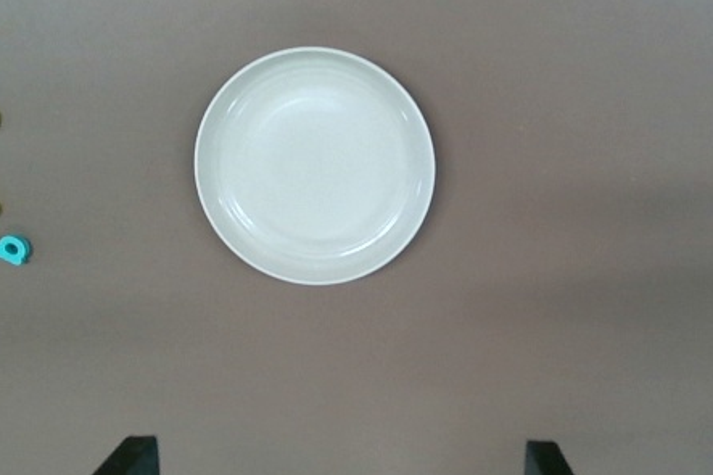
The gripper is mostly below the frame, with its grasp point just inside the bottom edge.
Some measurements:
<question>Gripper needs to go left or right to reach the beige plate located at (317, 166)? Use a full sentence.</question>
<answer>In the photo, the beige plate located at (317, 166) is found to the left of the gripper.</answer>
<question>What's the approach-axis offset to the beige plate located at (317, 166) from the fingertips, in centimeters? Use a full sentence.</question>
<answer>Counting only the direction the gripper points, the beige plate located at (317, 166) is ahead of the jaw tips by 38.2 cm.</answer>
